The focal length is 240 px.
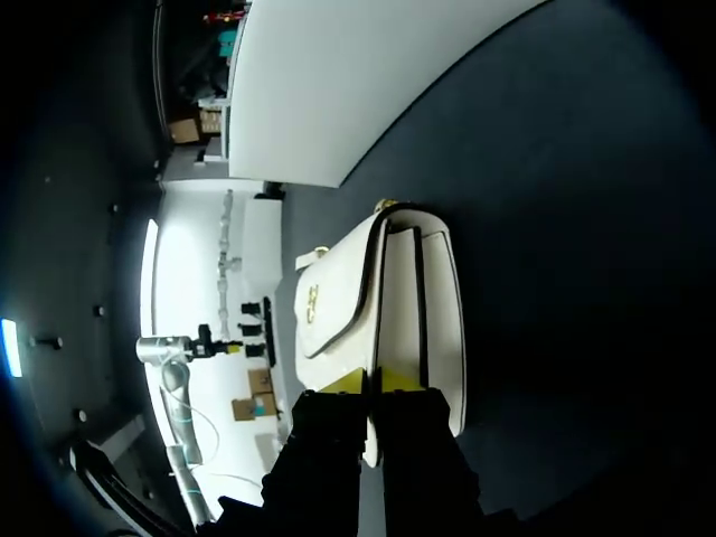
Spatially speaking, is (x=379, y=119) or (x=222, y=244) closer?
(x=379, y=119)

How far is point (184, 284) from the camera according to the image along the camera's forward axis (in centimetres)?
246.5

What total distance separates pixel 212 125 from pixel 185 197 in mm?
1144

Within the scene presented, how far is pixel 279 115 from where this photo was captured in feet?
0.535

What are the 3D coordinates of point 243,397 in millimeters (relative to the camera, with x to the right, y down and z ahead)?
(-1670, 1569, 2510)

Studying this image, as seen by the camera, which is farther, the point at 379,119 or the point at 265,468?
the point at 265,468

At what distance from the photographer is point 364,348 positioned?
0.389ft

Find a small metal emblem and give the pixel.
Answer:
(312,301)

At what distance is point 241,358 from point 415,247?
10.416ft

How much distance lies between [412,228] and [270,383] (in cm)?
308.1

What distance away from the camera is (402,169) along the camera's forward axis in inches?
7.08

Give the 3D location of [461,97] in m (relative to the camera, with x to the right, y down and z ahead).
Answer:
(0.061, -0.121, 0.117)

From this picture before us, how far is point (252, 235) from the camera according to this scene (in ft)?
2.478

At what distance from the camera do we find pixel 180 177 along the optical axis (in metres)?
2.511

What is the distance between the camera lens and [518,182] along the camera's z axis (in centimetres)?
9.5

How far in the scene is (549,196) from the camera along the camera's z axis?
3.17 inches

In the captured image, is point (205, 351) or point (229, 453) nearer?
point (205, 351)

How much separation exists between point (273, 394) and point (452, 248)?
3125 mm
